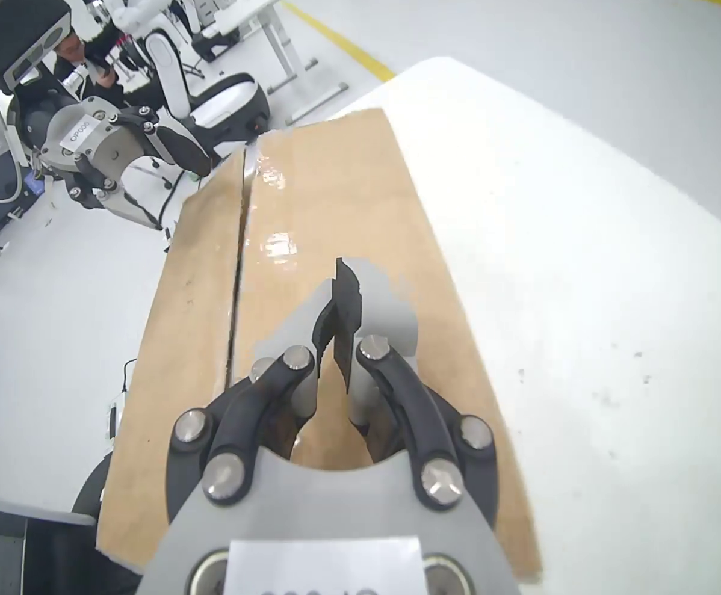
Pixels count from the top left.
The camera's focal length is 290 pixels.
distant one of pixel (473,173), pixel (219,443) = pixel (473,173)
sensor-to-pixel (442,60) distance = 529 millimeters
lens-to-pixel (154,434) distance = 176 millimeters
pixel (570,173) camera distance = 330 millimeters
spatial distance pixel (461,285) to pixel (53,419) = 2130 millimeters
